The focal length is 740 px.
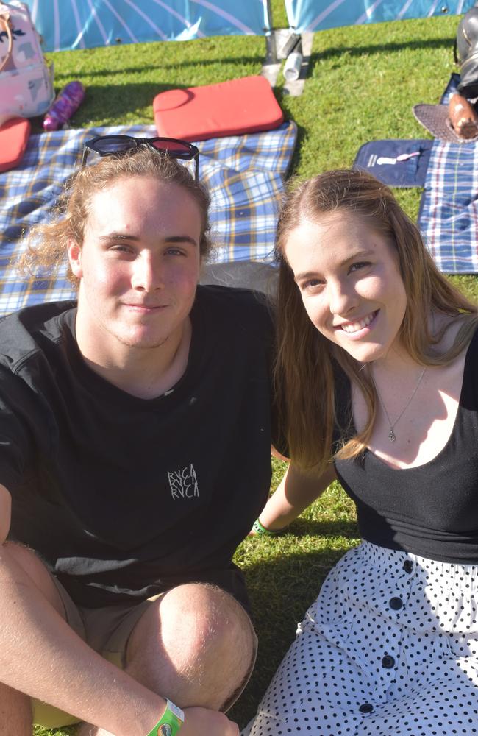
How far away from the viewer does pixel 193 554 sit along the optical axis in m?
2.32

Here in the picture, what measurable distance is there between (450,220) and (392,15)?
10.2 ft

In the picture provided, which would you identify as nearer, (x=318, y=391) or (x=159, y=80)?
(x=318, y=391)

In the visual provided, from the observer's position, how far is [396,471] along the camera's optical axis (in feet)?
7.41

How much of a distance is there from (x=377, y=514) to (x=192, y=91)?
5031 millimetres

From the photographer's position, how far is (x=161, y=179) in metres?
2.18

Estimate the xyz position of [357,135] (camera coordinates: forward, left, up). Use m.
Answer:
(5.72, -0.91, 1.80)

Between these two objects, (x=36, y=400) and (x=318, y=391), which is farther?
(x=318, y=391)

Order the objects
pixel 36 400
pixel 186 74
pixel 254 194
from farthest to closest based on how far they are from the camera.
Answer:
pixel 186 74, pixel 254 194, pixel 36 400

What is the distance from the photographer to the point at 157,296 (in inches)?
82.7

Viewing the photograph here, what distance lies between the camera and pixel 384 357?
7.66 feet

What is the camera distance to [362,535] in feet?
8.09

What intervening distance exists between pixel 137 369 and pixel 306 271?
575mm

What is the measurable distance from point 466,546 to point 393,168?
356 cm

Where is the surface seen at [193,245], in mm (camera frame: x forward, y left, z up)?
(2201, 137, 364)

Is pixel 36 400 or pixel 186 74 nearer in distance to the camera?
pixel 36 400

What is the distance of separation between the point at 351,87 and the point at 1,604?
5.67 m

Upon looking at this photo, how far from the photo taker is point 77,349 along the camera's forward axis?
7.21ft

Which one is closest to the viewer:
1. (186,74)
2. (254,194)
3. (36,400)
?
(36,400)

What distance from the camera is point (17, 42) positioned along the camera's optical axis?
20.9 feet

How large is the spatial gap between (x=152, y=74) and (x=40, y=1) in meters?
1.24

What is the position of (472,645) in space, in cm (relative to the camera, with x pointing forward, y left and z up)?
(215, -68, -81)

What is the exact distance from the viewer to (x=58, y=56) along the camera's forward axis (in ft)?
26.0
